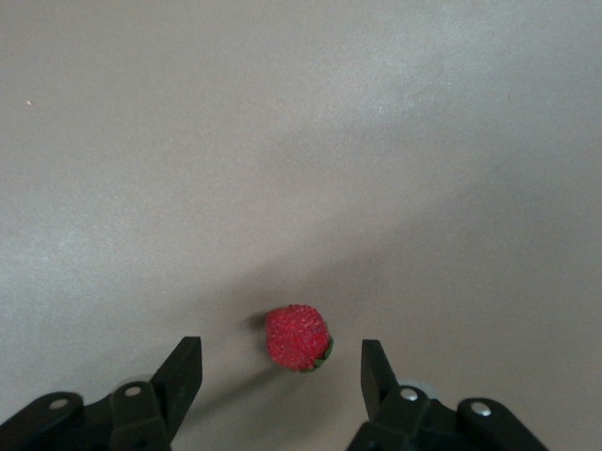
Is the small red strawberry small enough across to fit a 0.6 inches opening?
Answer: Nope.
If I'm looking through this camera, how far away is the small red strawberry, in inches? Just the number.
Answer: 7
